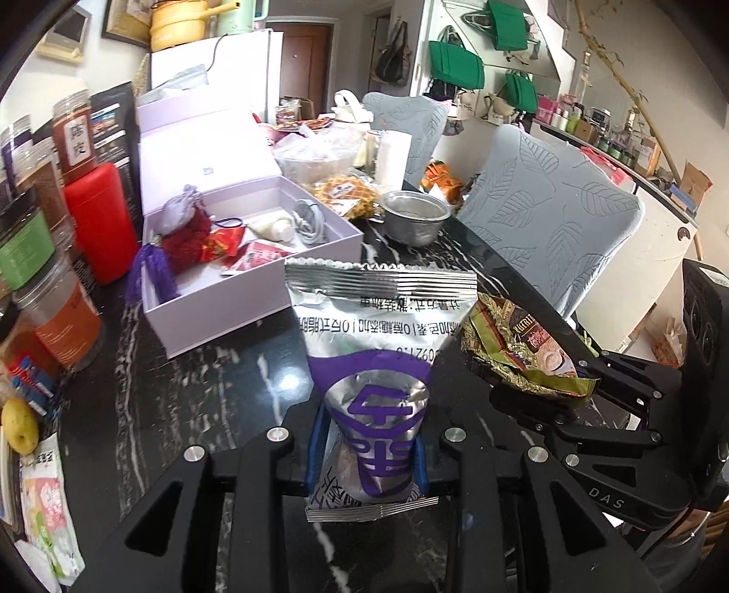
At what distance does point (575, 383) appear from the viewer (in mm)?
101

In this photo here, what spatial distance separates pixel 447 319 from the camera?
8.8cm

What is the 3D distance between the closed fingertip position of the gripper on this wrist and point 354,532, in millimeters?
110

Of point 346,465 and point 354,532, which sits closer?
point 346,465

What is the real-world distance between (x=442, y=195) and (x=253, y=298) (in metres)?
1.939

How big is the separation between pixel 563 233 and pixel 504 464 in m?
0.599

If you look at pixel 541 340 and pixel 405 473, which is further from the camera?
pixel 541 340

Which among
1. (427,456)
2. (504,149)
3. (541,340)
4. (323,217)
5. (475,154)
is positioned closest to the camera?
(427,456)

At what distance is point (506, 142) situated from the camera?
1.811ft

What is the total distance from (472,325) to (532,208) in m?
0.568

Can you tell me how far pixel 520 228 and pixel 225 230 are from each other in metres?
0.598

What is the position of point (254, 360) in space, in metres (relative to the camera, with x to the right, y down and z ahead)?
(-0.094, 0.044, 0.225)

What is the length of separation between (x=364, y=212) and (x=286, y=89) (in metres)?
3.797

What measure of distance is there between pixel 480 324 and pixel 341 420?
92 millimetres

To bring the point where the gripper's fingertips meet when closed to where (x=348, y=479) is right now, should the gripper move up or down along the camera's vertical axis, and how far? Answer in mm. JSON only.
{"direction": "down", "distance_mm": 24}

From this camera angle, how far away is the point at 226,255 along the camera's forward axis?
302 millimetres

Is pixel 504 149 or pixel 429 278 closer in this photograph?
pixel 429 278

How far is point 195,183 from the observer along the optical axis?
327 millimetres

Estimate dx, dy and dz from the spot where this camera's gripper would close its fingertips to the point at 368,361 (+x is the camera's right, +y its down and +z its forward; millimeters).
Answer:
(2, -19, -50)

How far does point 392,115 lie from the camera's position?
2.492ft

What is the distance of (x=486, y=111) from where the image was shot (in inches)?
70.07

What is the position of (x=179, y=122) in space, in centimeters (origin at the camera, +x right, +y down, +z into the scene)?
(-33.9, -34.4, 34.7)

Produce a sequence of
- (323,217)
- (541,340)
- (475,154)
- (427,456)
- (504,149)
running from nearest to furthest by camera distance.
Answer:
1. (427,456)
2. (541,340)
3. (323,217)
4. (504,149)
5. (475,154)

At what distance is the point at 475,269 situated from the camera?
1.169ft

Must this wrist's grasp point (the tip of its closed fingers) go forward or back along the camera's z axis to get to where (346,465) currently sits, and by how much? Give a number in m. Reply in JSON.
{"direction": "back", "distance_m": 0.046}

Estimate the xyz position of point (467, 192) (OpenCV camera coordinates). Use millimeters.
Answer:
(778, -862, 1848)

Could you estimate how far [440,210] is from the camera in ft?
1.216
